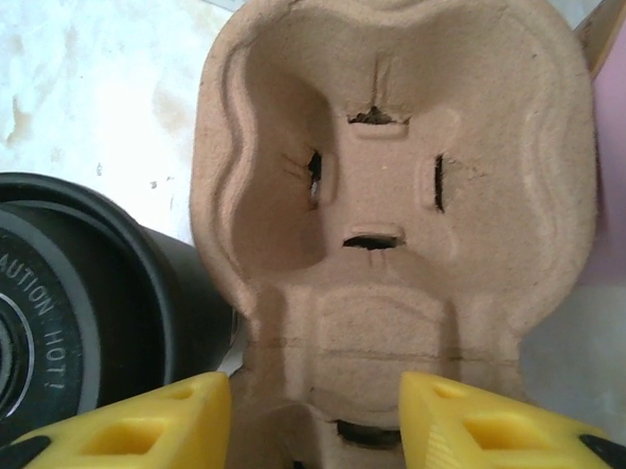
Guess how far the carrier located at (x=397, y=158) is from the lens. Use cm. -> 14.9 centimetres
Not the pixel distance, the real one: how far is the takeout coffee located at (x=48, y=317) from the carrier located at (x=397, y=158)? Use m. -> 0.115 metres
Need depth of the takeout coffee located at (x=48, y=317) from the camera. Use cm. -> 8.2 centimetres
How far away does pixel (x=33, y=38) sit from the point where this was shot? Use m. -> 0.222 metres
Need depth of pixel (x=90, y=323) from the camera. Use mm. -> 81 millimetres
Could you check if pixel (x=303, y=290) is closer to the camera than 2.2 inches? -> no
